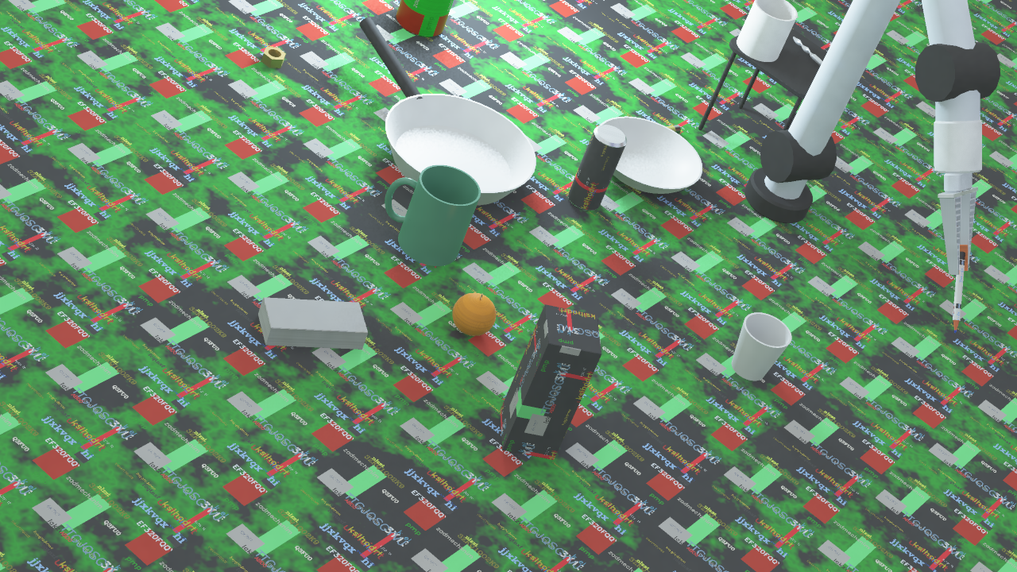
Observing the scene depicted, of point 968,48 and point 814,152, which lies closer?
point 968,48

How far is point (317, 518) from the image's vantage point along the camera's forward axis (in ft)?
8.389

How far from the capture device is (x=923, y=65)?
3012 millimetres

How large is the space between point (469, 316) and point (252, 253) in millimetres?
317

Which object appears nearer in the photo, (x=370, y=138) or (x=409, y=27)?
(x=370, y=138)

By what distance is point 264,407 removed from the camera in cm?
267.4

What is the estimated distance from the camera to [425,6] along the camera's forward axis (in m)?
3.403

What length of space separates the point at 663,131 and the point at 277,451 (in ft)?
3.417

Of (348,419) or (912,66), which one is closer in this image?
(348,419)

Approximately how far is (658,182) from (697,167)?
0.224ft

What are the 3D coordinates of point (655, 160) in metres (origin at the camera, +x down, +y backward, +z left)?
(-0.203, -3.373, -0.239)

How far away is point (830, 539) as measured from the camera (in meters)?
2.816

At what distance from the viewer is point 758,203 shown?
334.8 centimetres

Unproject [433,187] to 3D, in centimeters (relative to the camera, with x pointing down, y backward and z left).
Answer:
(-14.2, -301.6, 10.9)

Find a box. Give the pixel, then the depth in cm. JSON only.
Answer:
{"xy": [312, 323], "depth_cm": 277.5}

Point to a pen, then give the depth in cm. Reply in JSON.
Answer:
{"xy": [958, 291], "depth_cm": 305.0}

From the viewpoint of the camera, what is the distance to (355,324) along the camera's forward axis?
2.800 metres

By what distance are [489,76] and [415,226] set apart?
52.8 centimetres

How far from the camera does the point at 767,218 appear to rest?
335.4 centimetres
